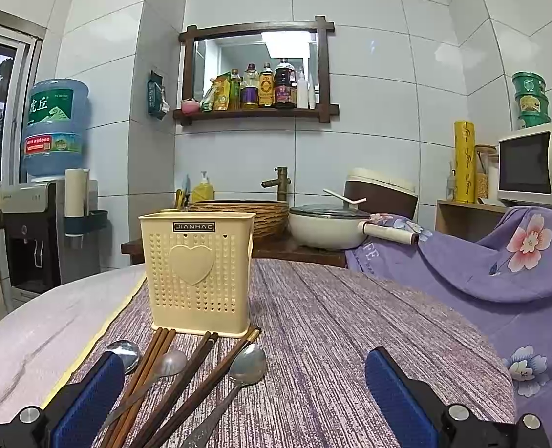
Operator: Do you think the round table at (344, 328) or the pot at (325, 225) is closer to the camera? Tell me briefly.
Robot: The round table, by the look of it.
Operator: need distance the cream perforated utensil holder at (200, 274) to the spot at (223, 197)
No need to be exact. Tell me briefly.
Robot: Approximately 108 cm.
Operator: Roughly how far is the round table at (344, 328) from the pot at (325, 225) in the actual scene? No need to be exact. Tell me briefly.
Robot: Close to 55 cm.
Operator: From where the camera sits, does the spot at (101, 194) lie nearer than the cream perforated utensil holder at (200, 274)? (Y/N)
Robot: N
